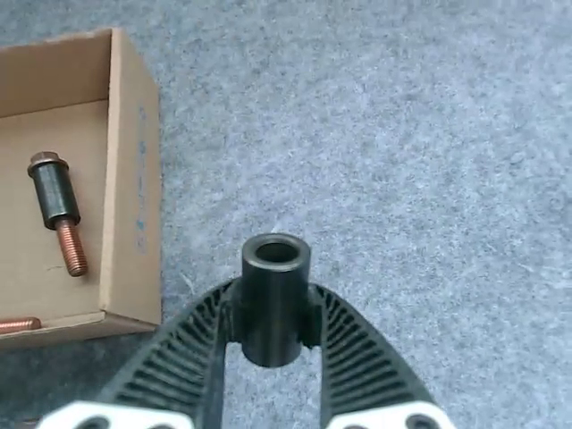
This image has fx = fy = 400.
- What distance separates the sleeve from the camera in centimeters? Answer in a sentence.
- The picture puts the sleeve at a depth of 10.6 cm.
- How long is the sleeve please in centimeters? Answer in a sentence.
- In real life, the sleeve is about 3.9 cm long.
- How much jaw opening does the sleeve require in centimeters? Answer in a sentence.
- The real width of the sleeve is roughly 2.1 cm.
